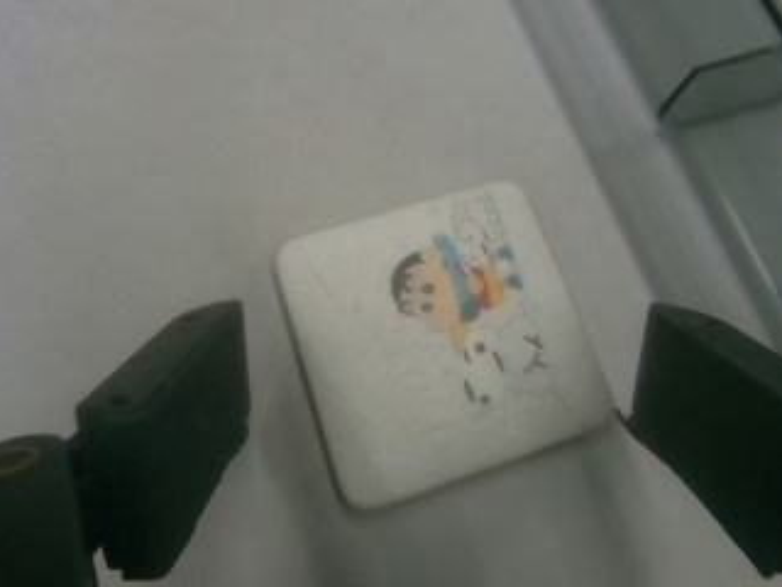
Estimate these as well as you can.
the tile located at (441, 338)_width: 5.8cm
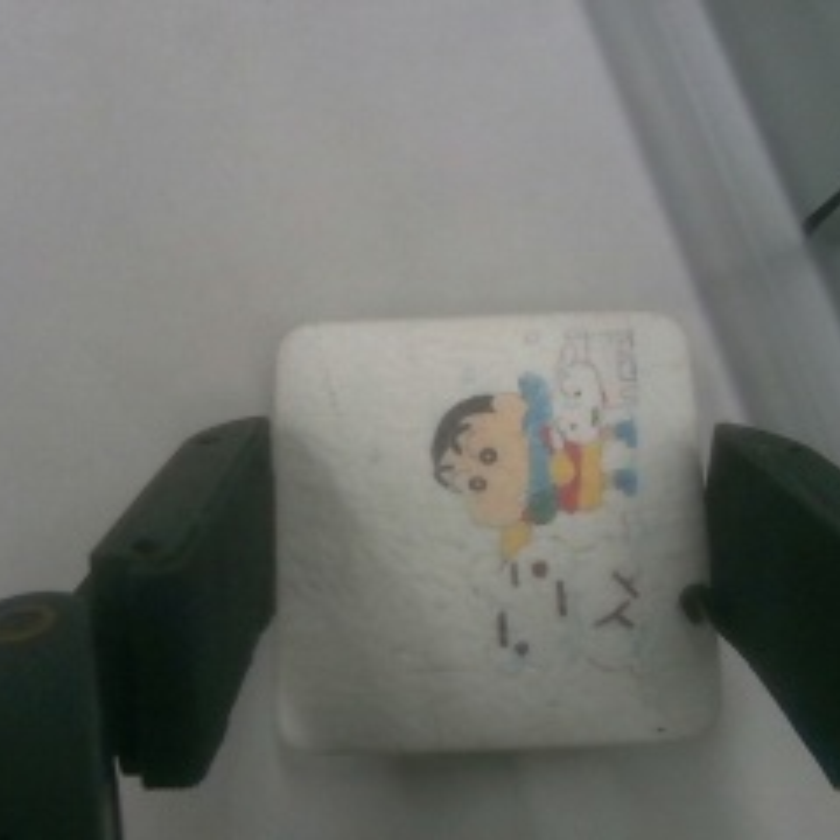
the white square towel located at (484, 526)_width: 4.9cm
